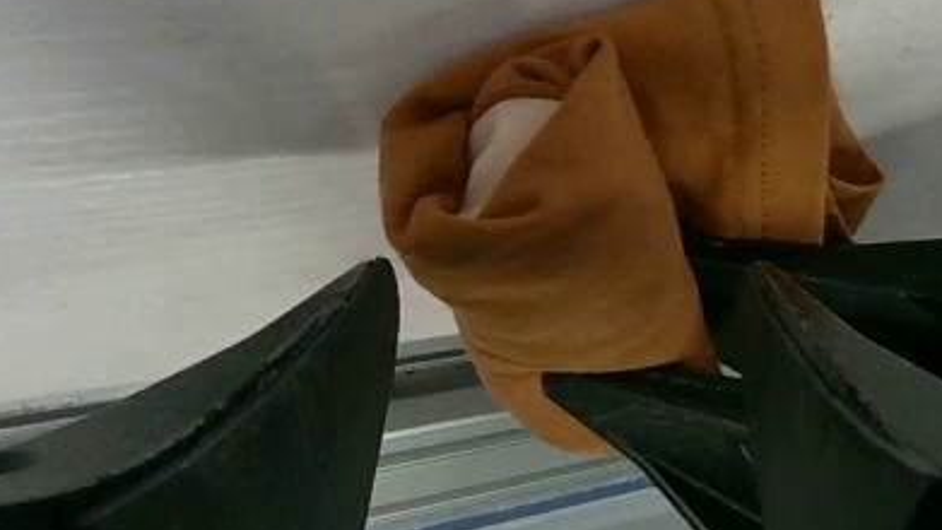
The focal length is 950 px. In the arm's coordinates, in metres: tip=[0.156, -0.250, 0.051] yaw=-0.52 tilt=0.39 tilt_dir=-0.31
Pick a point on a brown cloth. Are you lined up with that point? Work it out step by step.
Brown cloth: at (699, 116)
Spot straight below the gripper: (570, 278)
Offset right in the picture ≈ 0.032 m
Offset up in the picture ≈ 0.004 m
Picture right, in the arm's axes = (cos(yaw), sin(yaw)) = (cos(-0.52), sin(-0.52)) = (0.868, -0.497)
Picture up, in the arm's axes = (-sin(yaw), cos(yaw)) = (0.497, 0.868)
Move = offset right · picture right + offset up · picture up = 0.032 · (0.868, -0.497) + 0.004 · (0.497, 0.868) = (0.030, -0.012) m
Goal = tip + move = (0.156, -0.250) + (0.030, -0.012) = (0.186, -0.262) m
Distance to move = √(0.030² + (-0.012)²) = 0.032 m
Lined up (within 0.02 m)? 0.032 ≥ 0.02, so no
